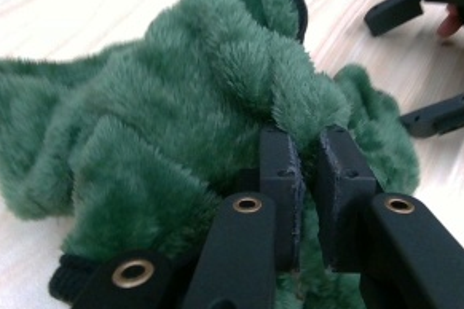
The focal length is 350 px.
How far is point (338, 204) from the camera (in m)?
0.079
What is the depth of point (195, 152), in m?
0.104
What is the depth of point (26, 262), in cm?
15.1
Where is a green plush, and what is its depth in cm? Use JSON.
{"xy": [121, 126], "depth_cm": 9.4}
